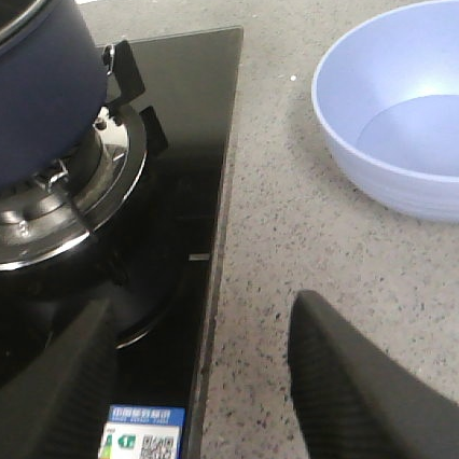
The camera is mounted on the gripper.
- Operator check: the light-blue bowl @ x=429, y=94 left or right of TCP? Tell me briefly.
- Right, no doubt.
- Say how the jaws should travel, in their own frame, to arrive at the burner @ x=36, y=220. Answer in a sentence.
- You'd move 11.5 centimeters to the left, 7.8 centimeters down and 24.1 centimeters forward.
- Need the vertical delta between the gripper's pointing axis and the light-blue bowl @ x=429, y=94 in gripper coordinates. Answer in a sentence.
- Nudge it 0.6 centimeters up.
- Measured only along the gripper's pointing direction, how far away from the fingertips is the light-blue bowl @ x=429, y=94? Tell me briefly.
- 25.6 centimeters more.
